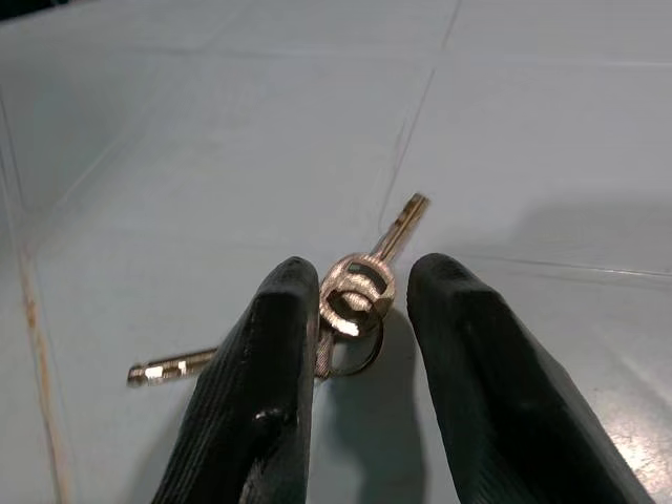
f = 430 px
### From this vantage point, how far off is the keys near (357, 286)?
approximately 12.7 cm

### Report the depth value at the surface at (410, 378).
approximately 10.2 cm

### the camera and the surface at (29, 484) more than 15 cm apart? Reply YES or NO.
NO

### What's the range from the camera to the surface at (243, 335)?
approximately 6.9 cm

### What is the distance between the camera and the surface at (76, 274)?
approximately 13.4 cm

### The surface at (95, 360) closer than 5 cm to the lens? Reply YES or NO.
NO

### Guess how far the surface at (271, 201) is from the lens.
approximately 14.6 cm

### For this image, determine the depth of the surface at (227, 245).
approximately 13.6 cm

